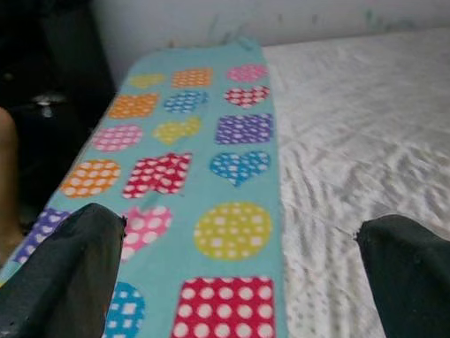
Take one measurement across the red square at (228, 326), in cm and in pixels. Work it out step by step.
True size ≈ 13.1 cm
Endpoints: (173, 326), (274, 326)
Size in pixels = 274 − 173 = 101 px
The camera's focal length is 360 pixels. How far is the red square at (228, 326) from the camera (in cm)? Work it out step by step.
Depth = focal length × true size ÷ size in pixels = 360 × 13.1 ÷ 101 = 46.7 cm
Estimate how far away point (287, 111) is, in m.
0.89
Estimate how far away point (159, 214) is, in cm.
65.0
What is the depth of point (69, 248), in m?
0.07
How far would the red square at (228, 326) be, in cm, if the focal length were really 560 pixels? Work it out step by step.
Depth = focal length × true size ÷ size in pixels = 560 × 13.1 ÷ 101 = 72.6 cm
